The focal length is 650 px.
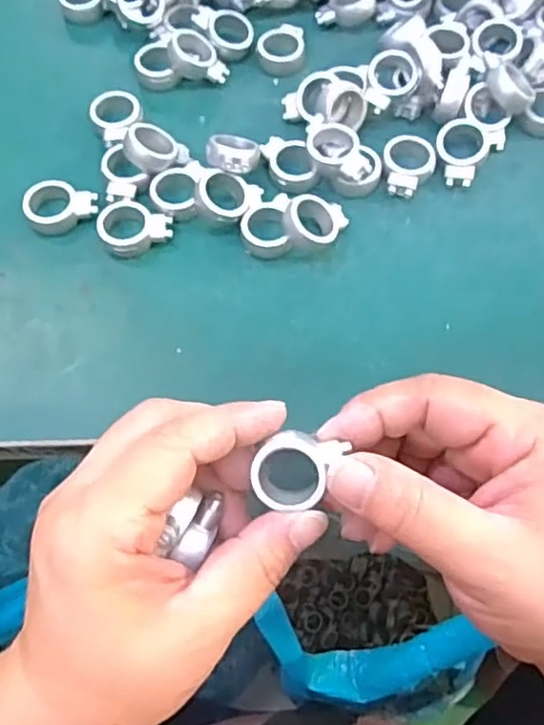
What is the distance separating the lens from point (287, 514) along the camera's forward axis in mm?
211

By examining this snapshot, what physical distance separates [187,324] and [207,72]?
150 millimetres

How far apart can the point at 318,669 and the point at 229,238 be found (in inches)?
8.70

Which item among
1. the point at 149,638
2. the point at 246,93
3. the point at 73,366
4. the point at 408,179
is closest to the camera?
the point at 149,638

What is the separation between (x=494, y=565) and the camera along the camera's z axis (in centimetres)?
18.6

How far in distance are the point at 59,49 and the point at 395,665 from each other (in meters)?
0.38

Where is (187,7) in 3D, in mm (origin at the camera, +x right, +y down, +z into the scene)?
(-48, -201, 370)

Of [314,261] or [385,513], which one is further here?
[314,261]

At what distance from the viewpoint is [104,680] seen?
7.36 inches

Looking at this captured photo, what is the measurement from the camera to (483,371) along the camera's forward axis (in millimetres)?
283

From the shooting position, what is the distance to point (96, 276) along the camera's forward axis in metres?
0.31

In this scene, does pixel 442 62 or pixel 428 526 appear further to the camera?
pixel 442 62

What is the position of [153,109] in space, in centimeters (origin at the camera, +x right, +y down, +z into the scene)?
(-6.4, -13.7, 35.3)

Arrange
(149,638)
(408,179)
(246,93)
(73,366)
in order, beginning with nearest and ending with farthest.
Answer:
(149,638) → (73,366) → (408,179) → (246,93)

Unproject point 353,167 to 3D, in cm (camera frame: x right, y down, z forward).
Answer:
(3.9, -9.2, 30.8)

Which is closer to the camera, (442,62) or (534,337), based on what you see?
(534,337)

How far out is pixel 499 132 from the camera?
327 mm

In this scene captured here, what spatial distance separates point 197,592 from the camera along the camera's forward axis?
0.20 metres

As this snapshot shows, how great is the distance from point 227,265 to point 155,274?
3.4 cm

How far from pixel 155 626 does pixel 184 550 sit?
30 millimetres

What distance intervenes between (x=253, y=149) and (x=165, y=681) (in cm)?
23.7

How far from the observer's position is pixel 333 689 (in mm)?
330

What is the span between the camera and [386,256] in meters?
0.31
